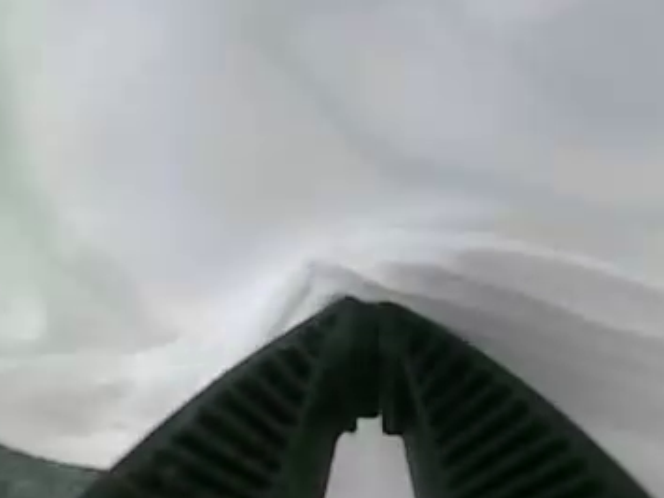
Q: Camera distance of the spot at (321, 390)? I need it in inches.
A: 4.4 in from the camera.
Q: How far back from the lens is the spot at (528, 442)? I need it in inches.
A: Roughly 3.8 in.
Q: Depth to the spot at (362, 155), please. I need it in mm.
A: 111 mm or so.
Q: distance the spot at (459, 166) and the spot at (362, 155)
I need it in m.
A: Around 0.013 m, point to point.
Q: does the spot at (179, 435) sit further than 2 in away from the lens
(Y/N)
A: Y
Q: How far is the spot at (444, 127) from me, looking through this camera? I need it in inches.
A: 4.2 in.
